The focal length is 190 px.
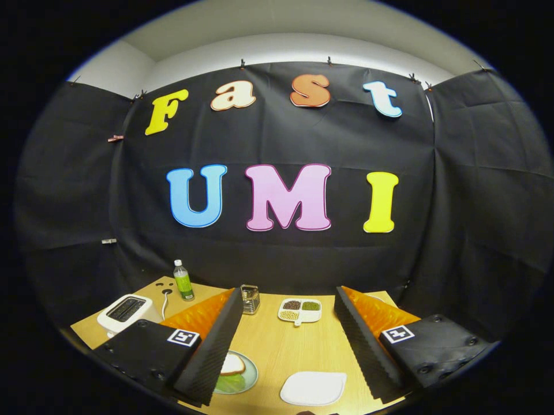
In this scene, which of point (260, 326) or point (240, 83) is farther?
point (240, 83)

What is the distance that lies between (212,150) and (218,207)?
1.021ft

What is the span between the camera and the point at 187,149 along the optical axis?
32.70 inches

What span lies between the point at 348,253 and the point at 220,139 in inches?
33.04

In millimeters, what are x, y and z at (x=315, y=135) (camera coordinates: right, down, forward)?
(165, -364, 766)

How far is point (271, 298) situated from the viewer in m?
0.71

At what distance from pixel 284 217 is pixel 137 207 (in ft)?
2.78

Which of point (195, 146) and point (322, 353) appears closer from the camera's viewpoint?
point (322, 353)

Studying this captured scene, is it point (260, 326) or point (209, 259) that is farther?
point (209, 259)

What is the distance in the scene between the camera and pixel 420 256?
2.419 ft

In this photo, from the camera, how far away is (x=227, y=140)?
808 millimetres

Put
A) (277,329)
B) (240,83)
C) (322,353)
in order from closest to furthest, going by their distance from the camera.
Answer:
(322,353), (277,329), (240,83)

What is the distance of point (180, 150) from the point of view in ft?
2.74

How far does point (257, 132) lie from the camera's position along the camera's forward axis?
790mm

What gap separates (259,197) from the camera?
0.80 meters

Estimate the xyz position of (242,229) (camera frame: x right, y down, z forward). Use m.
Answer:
(-0.151, 0.110, 0.816)

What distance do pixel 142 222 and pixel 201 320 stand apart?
1073 millimetres

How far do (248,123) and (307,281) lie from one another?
0.88 m

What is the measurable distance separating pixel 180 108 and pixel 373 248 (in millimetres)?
1321

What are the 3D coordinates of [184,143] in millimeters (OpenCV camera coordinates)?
(-474, -373, 832)

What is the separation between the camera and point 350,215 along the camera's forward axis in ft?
2.51

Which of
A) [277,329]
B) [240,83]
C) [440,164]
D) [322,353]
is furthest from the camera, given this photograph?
[240,83]

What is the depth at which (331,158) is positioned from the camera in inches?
29.97
